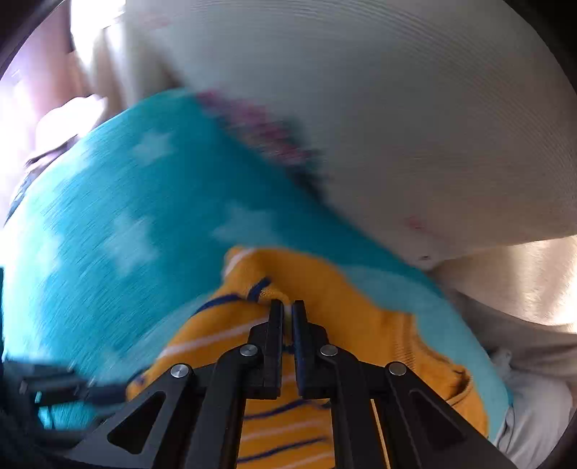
What's the camera's distance to the spot at [204, 147]? Answer in mm. Roughly is fine. Answer in a sentence. -> I'd estimate 178 millimeters.
What's the additional depth of the spot at [335, 210] compared with the spot at [158, 343]? Answer in mm. Roughly is fine. Answer in a sentence. -> It's 68 millimeters deeper.
Estimate the camera's range to the spot at [190, 147]. Answer in mm. Roughly is fine. Tell me briefly. -> Estimated at 175 millimeters.
How far off is the spot at [168, 216] from whoever took this picture? Answer in mm. Roughly is fine. Answer in a sentence. -> I'd estimate 147 millimeters.
